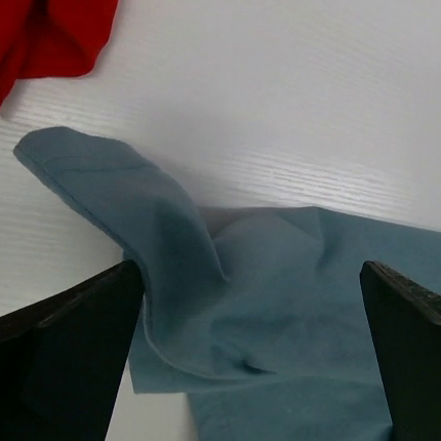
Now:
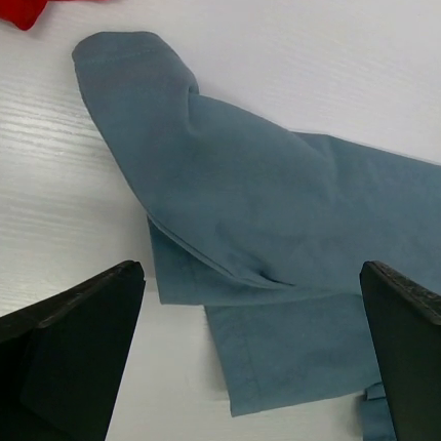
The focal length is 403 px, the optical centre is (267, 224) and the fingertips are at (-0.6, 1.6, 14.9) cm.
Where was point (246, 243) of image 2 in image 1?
[225, 333]
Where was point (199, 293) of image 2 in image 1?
[176, 382]
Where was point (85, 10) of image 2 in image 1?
[58, 88]
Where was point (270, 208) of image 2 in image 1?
[251, 292]
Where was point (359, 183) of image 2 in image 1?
[349, 256]
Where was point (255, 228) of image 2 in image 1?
[237, 315]
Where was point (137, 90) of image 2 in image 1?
[109, 177]
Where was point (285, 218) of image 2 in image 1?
[268, 302]
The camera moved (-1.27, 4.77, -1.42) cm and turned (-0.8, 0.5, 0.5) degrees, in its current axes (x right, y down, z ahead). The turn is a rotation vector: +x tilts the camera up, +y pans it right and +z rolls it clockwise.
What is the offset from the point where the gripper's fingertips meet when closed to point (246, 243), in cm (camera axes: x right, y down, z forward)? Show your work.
In image 1: (225, 333)
Lens distortion: small
Without the rotation = (225, 333) rotated by (0.8, -0.5, -0.5) degrees = (223, 327)
Disparity in y = 327 - 243 = 84 px
Pixels from centre = 327 - 224 = 103 px
Depth = (focal length * move down - pixels from centre * move ahead) / disparity = (403 * 4.77 - 103 * (-1.42)) / 84 = (1922.31 - (-146.26)) / 84 = 2068.57 / 84 = 24.6 cm
Right of the camera = (x - centre x) * depth / focal length = (246 - 267) * 24.6 / 403 = -1.3 cm
Down from the camera = (y - centre y) * depth / focal length = (243 - 224) * 24.6 / 403 = 1.2 cm
From the fingertips = (right, down, depth) - fingertips = (-1.3, 1.2, 24.6) - (-0.6, 1.6, 14.9) = (-0.7, -0.4, 9.7) cm
Between the fingers? no
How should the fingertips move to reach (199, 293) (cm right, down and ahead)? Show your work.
In image 1: (176, 382)
Lens distortion: small
Without the rotation = (176, 382) rotated by (0.8, -0.5, -0.5) degrees = (174, 377)
Disparity in y = 377 - 293 = 84 px
Pixels from centre = 377 - 224 = 153 px
Depth = (focal length * move down - pixels from centre * move ahead) / disparity = (403 * 4.77 - 153 * (-1.42)) / 84 = (1922.31 - (-217.26)) / 84 = 2139.57 / 84 = 25.5 cm
Right of the camera = (x - centre x) * depth / focal length = (199 - 267) * 25.5 / 403 = -4.3 cm
Down from the camera = (y - centre y) * depth / focal length = (293 - 224) * 25.5 / 403 = 4.4 cm
From the fingertips = (right, down, depth) - fingertips = (-4.3, 4.4, 25.5) - (-0.6, 1.6, 14.9) = (-3.7, 2.8, 10.6) cm
Between the fingers? no
